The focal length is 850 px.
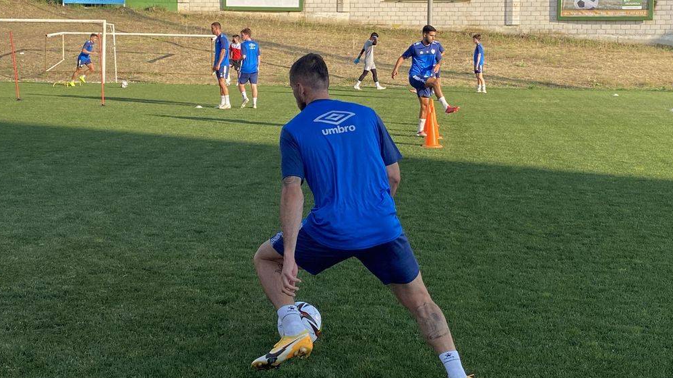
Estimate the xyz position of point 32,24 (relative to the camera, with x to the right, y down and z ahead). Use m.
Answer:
(-15.57, -8.41, 43.12)

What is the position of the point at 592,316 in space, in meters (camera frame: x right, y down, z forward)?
(1.65, 0.82, 5.48)

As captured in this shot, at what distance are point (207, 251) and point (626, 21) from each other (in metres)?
41.7

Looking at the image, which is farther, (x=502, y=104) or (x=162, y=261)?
(x=502, y=104)

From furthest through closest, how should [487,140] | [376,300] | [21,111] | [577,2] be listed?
[577,2] → [21,111] → [487,140] → [376,300]

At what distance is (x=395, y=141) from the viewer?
49.3 feet

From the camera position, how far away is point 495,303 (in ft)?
18.8

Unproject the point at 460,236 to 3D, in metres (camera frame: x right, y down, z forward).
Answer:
(1.15, 0.44, 7.81)

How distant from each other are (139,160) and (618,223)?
6914 millimetres

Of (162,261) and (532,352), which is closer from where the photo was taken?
(532,352)

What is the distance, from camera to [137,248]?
23.7ft

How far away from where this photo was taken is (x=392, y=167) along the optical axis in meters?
4.32

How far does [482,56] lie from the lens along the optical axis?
29.8 metres

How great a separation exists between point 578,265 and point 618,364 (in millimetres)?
2212

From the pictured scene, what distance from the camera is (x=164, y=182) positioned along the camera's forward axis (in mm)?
10472

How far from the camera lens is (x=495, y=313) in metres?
5.50

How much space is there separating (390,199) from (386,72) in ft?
109

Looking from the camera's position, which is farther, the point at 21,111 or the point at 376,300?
the point at 21,111

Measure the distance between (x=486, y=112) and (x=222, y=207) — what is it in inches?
529

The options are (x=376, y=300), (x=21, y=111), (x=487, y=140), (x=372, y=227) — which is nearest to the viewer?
(x=372, y=227)

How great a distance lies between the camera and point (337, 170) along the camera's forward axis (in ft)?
13.2

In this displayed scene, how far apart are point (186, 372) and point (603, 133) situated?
1368 cm

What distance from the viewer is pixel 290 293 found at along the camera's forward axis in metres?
4.24
